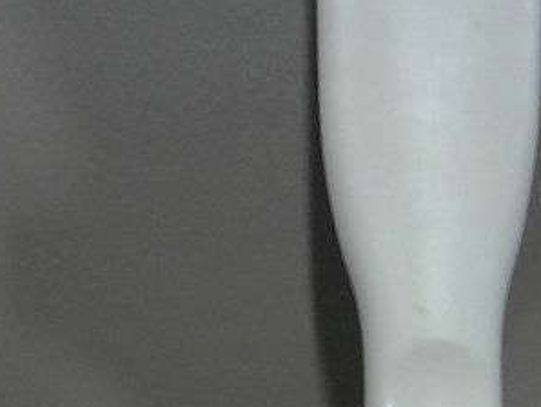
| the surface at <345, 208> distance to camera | 16.7 cm. |
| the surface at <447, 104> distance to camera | 16.1 cm. |
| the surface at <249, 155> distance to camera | 21.0 cm. |
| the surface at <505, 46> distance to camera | 16.5 cm. |
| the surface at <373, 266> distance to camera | 16.2 cm. |
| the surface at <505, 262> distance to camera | 16.3 cm. |
